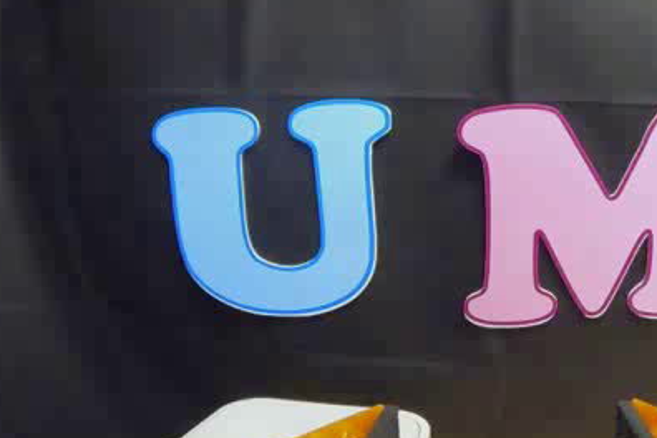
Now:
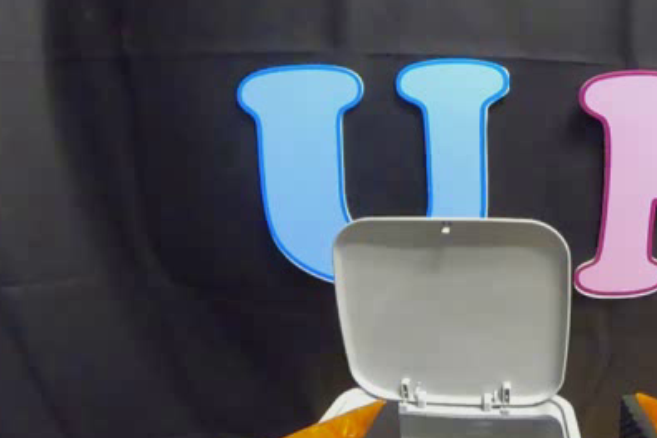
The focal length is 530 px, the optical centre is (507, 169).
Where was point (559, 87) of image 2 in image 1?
[438, 123]
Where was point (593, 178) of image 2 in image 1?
[475, 211]
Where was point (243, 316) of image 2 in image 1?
[167, 341]
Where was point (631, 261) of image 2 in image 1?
[518, 291]
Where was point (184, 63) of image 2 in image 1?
[110, 105]
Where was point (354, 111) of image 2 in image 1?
[252, 151]
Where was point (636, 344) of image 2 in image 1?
[536, 372]
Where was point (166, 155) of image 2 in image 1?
[97, 189]
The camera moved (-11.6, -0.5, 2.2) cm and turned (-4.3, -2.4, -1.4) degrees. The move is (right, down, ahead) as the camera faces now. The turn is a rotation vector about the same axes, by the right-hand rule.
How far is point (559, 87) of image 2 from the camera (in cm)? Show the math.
In image 1: (438, 123)
Lens distortion: too large to triangulate
Depth by eye ≈ 62.1 cm
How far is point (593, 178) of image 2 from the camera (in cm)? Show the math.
In image 1: (475, 211)
Lens distortion: small
With the camera's turn undone = (475, 211) rotated by (4.3, 2.4, 1.4) degrees = (497, 171)
Disparity in x = 497 − 593 = -96 px
Pixels from centre = 497 − 507 = -10 px
Depth = (focal length × move right − pixels from centre × move ahead) / disparity = (530 × (-11.6) − (-10) × 2.2) / (-96) = (-6148 − (-22)) / (-96) = -6126 / (-96) = 63.8 cm
